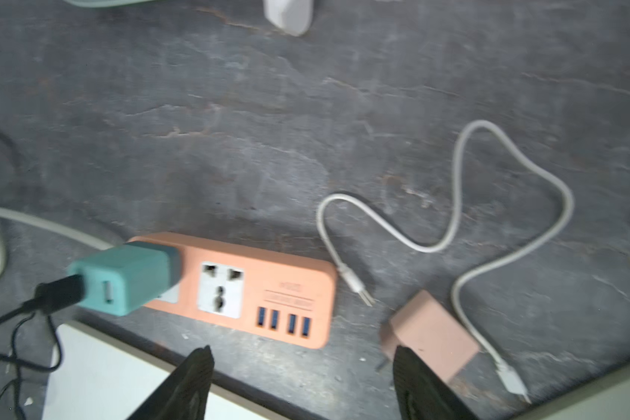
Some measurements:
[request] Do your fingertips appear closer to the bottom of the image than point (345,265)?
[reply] Yep
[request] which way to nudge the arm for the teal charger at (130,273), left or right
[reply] left
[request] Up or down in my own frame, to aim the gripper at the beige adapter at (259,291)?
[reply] down
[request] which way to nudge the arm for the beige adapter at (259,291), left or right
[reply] left
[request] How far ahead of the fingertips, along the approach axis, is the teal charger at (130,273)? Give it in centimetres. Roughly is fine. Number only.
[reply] 5
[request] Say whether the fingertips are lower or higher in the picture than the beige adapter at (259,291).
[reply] Lower
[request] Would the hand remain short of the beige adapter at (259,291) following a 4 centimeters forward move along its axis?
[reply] Yep
